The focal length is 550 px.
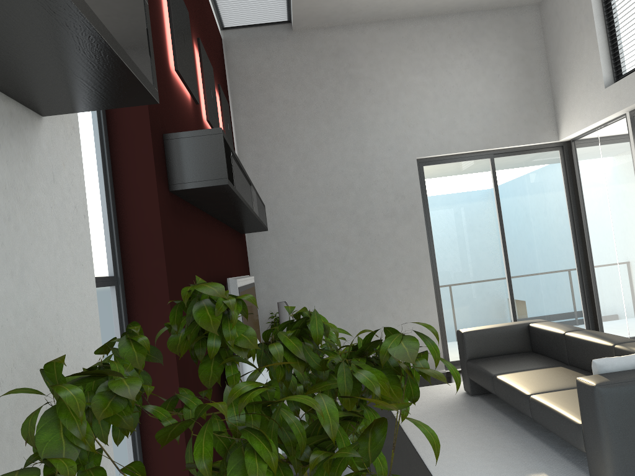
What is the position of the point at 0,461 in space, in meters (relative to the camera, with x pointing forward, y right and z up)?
(1.06, -0.61, -0.43)

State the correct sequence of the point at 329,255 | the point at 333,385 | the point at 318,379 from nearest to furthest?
the point at 333,385 → the point at 318,379 → the point at 329,255

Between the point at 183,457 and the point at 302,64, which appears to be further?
the point at 302,64

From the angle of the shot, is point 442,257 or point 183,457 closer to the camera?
point 183,457

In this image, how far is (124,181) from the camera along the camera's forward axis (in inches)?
102

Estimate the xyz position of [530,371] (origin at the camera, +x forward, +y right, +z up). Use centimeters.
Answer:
(466, 181, -113)

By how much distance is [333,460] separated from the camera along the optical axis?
1.96 feet

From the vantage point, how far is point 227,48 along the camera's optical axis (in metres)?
6.95

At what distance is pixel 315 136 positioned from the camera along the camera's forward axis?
692cm

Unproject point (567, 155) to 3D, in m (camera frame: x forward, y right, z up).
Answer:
(7.11, 3.24, 1.06)

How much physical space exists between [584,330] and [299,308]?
10.6 ft

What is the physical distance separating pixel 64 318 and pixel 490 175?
6424 mm

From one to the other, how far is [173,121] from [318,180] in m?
3.80

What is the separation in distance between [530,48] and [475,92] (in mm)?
931

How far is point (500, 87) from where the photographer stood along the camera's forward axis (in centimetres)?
703

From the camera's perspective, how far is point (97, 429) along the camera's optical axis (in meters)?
0.82

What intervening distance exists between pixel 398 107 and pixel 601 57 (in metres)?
2.31

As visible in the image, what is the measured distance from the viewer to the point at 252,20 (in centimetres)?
680

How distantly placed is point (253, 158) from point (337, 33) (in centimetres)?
194

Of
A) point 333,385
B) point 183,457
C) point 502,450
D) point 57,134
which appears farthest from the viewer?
point 502,450

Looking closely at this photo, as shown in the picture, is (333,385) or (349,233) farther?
(349,233)

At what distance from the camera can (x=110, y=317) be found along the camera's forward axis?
2360 mm

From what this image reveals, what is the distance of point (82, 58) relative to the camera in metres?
1.11
